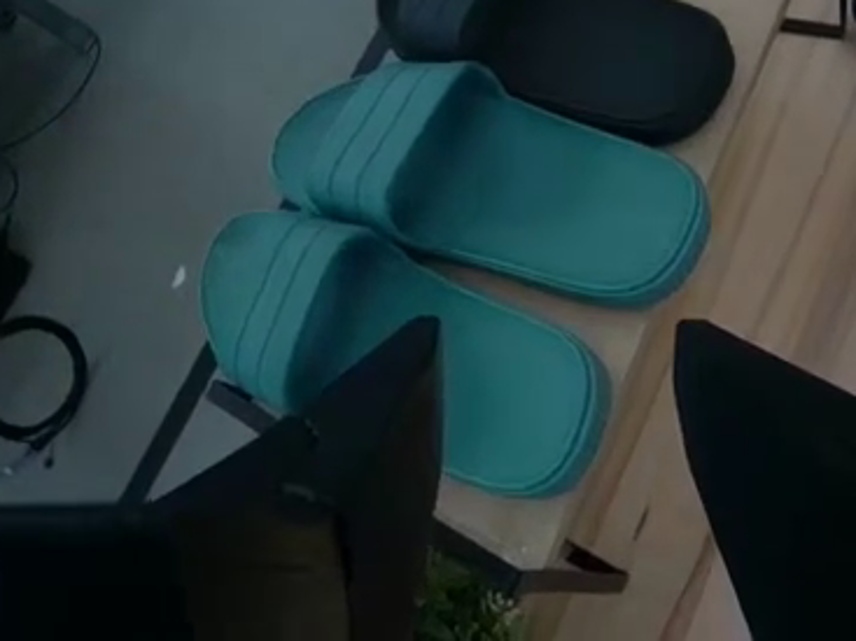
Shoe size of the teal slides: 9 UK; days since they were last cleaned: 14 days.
**Question:** Distance the end effector must still advance to come level with the teal slides at x=488, y=173? In cm, please. Roughly is fine.
**Answer:** 29 cm.

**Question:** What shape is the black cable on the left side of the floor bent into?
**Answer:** It is coiled into a rounded loop.

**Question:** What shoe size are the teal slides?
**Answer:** 9 UK

**Question:** Please say if the teal slides at x=488, y=173 is on the left or right of the tool.
**Answer:** Left.

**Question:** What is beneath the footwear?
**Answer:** The footwear is resting on a light wooden board or shelf.

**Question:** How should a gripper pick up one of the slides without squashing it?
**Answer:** Grip it gently by the edge of the strap or the side of the sole, since it looks soft and flexible.

